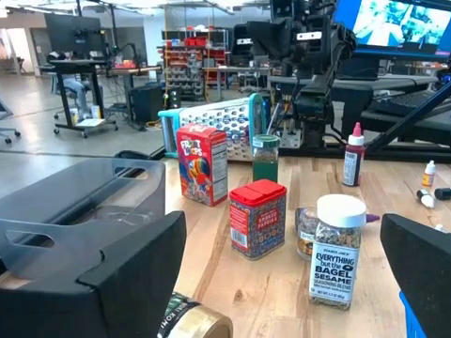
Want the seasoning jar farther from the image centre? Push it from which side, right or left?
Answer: Left
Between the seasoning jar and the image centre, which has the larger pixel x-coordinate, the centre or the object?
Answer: The object
